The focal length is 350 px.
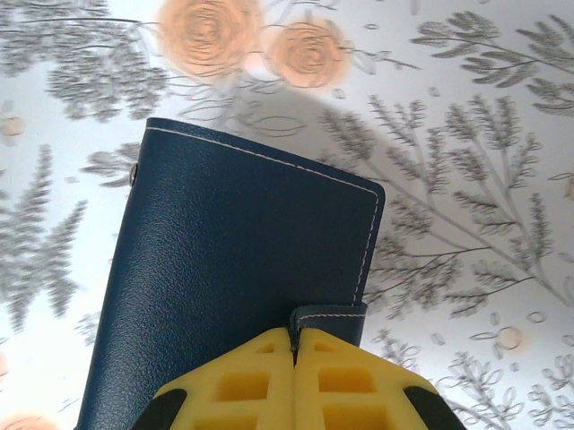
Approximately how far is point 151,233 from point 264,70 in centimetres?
8.4

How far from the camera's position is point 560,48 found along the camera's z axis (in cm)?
13.6

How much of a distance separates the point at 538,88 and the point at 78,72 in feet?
0.61

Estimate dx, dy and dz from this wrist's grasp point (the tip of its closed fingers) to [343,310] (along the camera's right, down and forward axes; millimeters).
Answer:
(15, -6, 14)

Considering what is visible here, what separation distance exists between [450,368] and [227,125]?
0.13 meters

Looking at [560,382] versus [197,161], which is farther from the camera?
[560,382]

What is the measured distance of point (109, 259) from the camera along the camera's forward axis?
143 millimetres

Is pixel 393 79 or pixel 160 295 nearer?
pixel 160 295

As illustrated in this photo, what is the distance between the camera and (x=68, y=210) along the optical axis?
0.472 ft

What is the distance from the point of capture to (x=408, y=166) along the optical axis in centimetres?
13.9

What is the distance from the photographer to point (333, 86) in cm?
14.0

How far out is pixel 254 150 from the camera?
3.75 inches

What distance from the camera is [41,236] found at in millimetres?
144

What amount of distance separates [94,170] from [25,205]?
0.03 meters

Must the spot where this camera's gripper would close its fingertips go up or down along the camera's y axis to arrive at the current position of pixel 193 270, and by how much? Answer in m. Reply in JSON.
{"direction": "up", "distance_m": 0.021}

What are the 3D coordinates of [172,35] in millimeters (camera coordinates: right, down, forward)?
(-48, -73, 142)

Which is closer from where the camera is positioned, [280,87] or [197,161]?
[197,161]

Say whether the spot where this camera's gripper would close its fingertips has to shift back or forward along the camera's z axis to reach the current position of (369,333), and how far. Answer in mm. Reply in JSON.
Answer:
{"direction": "forward", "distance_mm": 47}

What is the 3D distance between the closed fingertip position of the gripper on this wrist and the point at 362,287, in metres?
0.03

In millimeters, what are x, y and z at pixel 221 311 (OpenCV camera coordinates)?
(-18, 26, 95)

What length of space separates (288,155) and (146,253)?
0.152ft

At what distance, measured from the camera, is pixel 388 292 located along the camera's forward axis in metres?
0.14

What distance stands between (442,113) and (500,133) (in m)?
0.02

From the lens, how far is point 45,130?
0.472 ft

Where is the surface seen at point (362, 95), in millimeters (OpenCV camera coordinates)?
(29, -48, 139)
